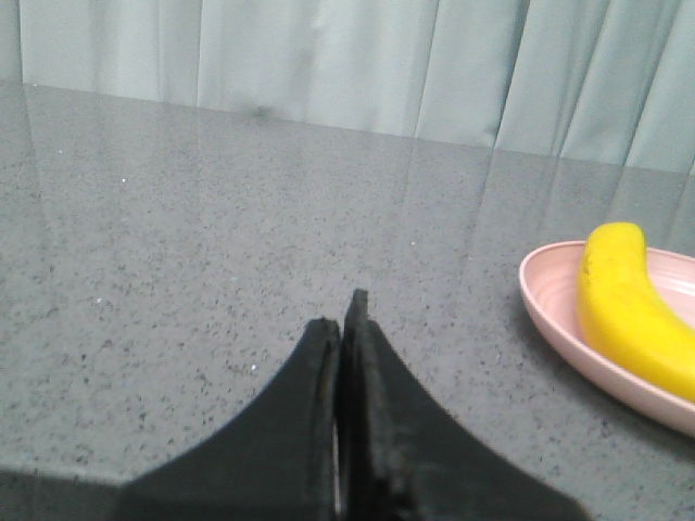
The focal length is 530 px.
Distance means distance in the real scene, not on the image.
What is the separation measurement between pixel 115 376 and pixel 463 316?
19.1cm

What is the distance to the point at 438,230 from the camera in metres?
0.45

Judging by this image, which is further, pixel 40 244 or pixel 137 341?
pixel 40 244

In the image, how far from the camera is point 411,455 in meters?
0.07

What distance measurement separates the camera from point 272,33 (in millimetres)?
727

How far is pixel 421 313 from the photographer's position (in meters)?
0.32

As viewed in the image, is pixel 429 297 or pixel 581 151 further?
pixel 581 151

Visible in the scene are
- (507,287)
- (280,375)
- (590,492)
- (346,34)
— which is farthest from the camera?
(346,34)

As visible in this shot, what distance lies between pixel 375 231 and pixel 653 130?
0.54 metres

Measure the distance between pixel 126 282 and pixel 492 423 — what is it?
213mm

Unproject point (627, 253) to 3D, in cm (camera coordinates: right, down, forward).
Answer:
(16.4, 1.0, 31.5)

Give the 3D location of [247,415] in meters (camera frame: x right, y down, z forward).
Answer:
(-0.015, 0.026, 0.078)

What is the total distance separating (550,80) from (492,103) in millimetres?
79

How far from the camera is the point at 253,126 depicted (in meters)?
0.72

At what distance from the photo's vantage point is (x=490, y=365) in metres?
0.28

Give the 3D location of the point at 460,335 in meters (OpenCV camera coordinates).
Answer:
(0.063, 0.056, 0.299)

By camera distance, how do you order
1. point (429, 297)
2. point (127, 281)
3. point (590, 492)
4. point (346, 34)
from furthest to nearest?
point (346, 34) > point (429, 297) > point (127, 281) > point (590, 492)

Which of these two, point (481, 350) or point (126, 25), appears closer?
point (481, 350)

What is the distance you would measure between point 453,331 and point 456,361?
29mm

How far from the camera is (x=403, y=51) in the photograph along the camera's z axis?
730mm

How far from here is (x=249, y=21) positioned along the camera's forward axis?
0.72 m

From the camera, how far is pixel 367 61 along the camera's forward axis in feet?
2.43

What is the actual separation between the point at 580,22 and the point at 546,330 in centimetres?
57.5
